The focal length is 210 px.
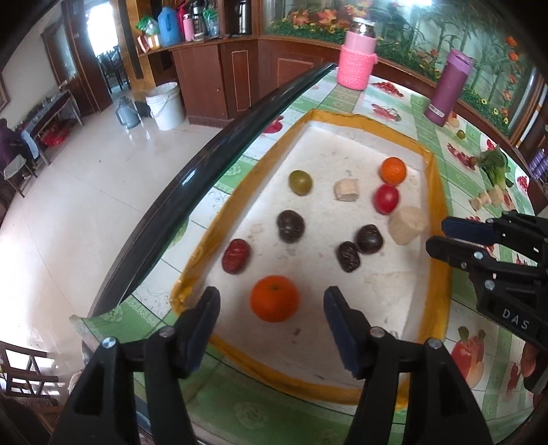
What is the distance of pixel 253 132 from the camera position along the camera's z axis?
258 mm

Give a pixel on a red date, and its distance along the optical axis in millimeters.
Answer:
(235, 256), 164 millimeters

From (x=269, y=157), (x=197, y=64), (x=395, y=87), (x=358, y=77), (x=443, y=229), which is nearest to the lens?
(x=443, y=229)

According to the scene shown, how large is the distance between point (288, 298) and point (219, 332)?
2.44 inches

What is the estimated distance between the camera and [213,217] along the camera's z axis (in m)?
0.202

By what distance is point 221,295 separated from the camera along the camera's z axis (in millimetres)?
163

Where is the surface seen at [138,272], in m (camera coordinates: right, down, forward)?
(-0.121, 0.034, 0.163)

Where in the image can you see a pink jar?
[357, 58]

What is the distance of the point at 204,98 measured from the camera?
4.096ft

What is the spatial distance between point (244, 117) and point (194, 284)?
254mm

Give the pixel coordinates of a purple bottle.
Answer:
(445, 89)

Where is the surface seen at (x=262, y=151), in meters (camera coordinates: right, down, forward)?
(-0.010, -0.105, 0.249)

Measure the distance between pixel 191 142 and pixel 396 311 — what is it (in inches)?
64.23

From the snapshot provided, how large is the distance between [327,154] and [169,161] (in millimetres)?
1396

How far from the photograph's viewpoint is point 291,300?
0.455ft

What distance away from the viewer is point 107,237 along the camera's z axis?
102.0cm

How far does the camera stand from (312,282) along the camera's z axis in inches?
6.72

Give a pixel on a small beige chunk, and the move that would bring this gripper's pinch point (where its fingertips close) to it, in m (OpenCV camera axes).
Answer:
(347, 189), offset (0.076, -0.080, 0.065)

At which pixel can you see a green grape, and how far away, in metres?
(300,182), 0.198 metres

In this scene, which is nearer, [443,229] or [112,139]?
[443,229]

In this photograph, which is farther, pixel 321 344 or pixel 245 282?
pixel 245 282

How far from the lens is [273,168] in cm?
21.7
